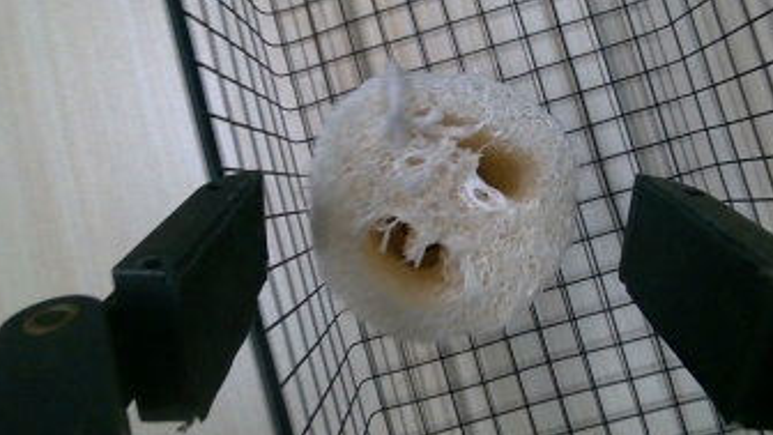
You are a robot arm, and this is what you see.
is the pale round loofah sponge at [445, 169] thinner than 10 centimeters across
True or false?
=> True.
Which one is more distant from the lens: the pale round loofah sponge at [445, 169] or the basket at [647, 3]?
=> basket
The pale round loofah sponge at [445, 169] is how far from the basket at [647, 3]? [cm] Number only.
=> 13.1
